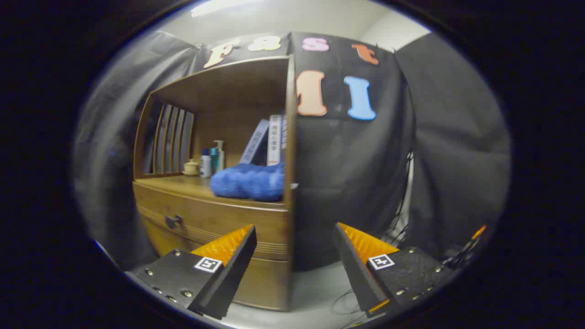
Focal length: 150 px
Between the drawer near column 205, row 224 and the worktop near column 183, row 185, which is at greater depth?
the worktop
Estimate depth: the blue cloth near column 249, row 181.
approx. 25.6 centimetres
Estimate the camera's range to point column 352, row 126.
approx. 68.0 centimetres
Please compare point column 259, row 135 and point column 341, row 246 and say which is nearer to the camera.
point column 341, row 246
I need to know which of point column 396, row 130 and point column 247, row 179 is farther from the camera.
point column 396, row 130
